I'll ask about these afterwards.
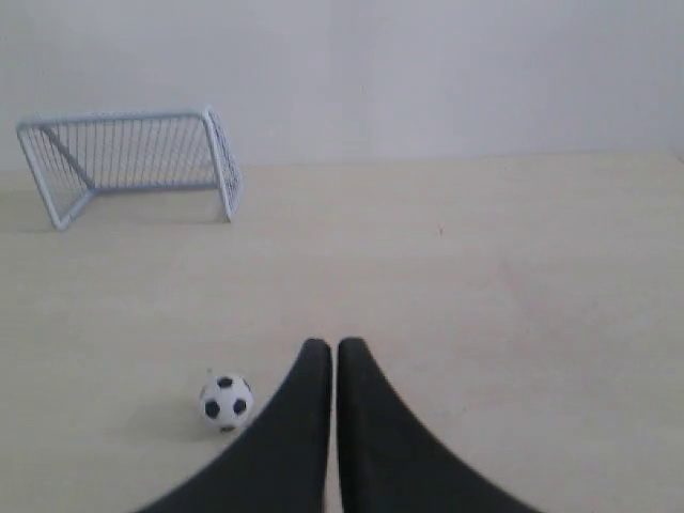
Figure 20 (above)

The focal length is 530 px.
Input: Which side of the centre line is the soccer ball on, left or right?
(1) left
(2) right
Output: 1
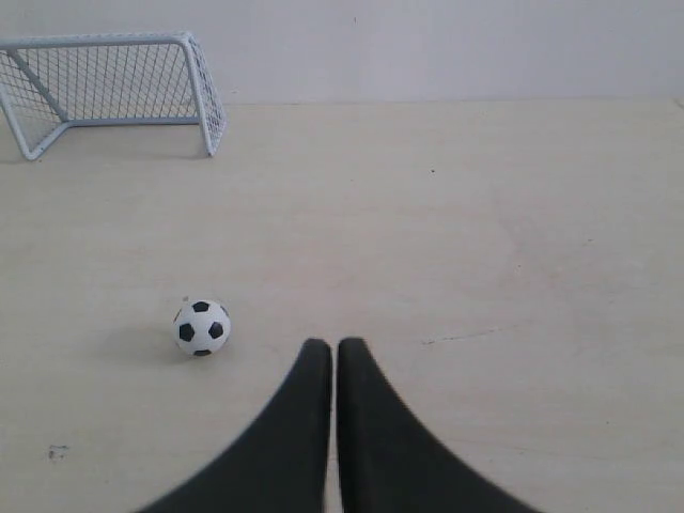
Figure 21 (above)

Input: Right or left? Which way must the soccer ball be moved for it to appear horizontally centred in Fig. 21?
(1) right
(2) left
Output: 1
